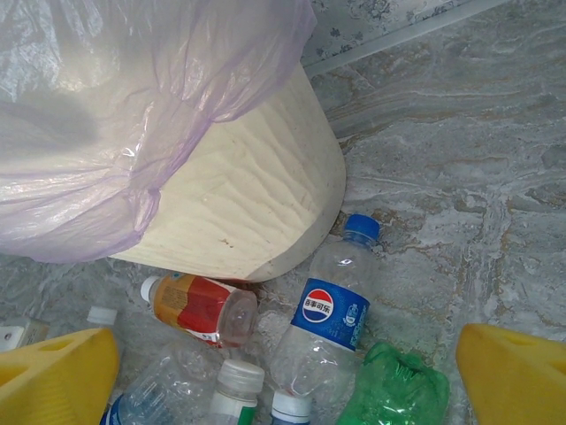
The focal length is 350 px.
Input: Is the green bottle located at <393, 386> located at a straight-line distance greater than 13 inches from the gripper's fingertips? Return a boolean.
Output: false
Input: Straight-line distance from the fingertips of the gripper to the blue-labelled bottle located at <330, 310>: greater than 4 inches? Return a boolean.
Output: true
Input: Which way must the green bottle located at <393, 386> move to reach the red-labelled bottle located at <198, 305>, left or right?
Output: left
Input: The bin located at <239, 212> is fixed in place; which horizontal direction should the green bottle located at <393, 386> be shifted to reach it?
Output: left
